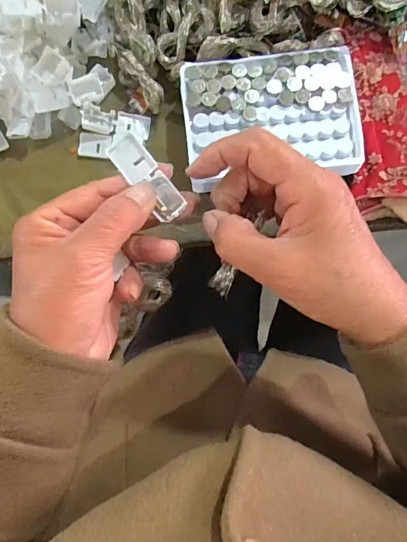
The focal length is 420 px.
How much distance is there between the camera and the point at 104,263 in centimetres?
21.4

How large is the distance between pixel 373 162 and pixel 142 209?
195 mm

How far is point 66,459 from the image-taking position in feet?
0.754

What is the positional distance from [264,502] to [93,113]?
0.986 feet

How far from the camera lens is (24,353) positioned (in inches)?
7.89

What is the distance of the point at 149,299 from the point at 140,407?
157 millimetres

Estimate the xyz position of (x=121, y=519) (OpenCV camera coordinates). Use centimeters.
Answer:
(-3.5, 10.5, 17.6)

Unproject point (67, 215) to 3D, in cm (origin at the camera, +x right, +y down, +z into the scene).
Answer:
(-7.5, -3.0, 22.9)

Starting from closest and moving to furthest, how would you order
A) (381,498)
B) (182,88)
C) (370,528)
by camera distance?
(370,528) < (381,498) < (182,88)

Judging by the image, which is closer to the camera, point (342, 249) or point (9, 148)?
point (342, 249)

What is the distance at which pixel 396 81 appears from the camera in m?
0.324

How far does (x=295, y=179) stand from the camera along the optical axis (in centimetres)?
20.7

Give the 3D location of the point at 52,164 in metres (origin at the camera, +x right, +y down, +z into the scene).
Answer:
(-0.125, -0.089, 0.346)

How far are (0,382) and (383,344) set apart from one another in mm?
193

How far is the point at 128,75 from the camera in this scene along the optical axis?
33.9 cm

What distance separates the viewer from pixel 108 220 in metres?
0.215

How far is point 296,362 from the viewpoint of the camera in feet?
1.414

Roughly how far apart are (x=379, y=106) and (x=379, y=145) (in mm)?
31

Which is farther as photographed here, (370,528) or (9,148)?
(9,148)

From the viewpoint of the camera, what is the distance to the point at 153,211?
0.775 ft

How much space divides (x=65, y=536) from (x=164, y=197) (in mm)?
175

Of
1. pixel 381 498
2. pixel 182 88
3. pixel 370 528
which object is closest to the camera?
pixel 370 528

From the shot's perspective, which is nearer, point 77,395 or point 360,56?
point 77,395
